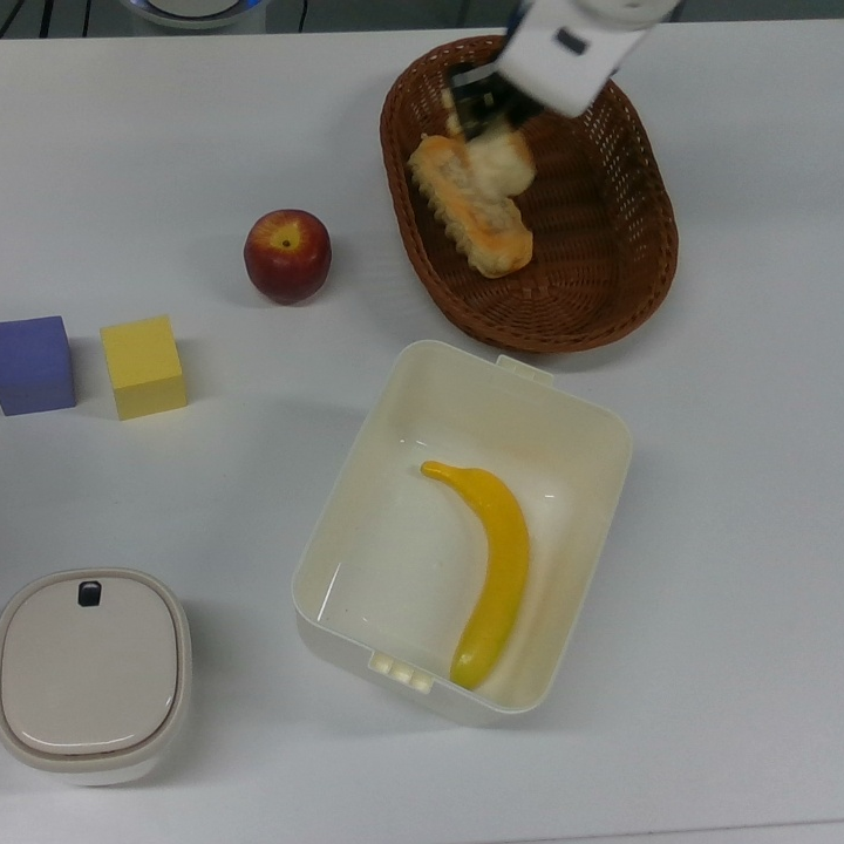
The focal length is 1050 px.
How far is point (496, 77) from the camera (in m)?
0.756
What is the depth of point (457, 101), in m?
0.769
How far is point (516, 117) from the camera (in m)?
0.855
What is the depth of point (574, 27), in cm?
64.8
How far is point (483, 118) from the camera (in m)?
0.815
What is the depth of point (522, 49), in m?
0.650
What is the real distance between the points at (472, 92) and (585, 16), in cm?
13.7
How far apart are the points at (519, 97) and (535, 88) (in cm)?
11.9
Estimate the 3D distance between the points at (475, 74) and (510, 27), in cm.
4.3
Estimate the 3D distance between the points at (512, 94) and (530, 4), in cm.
12.1
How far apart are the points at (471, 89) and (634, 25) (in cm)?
15.2
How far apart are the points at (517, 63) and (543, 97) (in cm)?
2.8
